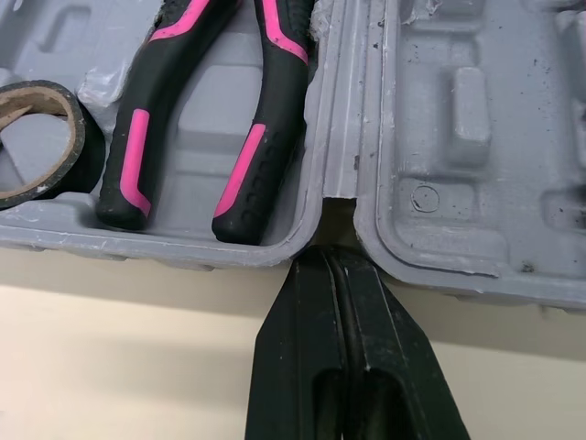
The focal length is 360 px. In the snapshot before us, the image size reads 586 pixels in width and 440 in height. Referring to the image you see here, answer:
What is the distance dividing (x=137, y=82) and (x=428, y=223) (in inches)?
3.52

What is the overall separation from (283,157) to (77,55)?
0.083 meters

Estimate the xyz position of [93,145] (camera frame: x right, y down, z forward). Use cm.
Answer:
(-5.9, -2.2, 10.6)

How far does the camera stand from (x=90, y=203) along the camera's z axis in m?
0.097

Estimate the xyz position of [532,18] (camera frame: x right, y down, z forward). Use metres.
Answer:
(0.075, -0.063, 0.111)

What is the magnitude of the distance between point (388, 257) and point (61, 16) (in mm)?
139

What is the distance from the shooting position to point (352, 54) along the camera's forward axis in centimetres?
10.0

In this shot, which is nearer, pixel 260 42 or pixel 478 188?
pixel 478 188

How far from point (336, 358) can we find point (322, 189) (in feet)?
0.133

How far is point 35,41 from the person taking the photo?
0.122 m

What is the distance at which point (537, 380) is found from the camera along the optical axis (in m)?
0.084

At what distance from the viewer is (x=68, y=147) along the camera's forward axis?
10.1 cm

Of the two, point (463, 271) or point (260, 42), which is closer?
point (463, 271)

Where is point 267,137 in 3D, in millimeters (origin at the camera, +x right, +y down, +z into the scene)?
(-7, -22, 92)

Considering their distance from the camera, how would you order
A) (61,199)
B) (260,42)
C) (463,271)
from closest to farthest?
(463,271) < (61,199) < (260,42)

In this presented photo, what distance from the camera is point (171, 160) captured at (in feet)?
0.346

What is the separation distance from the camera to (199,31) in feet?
0.367

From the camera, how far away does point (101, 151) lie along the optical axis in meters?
0.108

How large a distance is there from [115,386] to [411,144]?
0.100 m

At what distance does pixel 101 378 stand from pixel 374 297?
7.3cm

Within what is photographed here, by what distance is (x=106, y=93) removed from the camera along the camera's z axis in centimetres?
10.6

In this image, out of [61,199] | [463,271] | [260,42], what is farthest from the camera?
[260,42]
